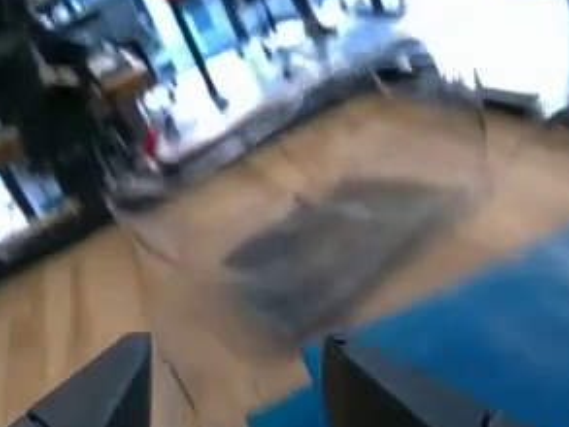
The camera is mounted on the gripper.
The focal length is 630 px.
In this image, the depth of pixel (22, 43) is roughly 50.4 centimetres.
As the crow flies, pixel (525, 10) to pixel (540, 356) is 344.2 centimetres.
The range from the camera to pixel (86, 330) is 52.6 centimetres.
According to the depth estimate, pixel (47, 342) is 53.4 centimetres from the camera.
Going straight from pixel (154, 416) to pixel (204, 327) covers 8.9 centimetres.
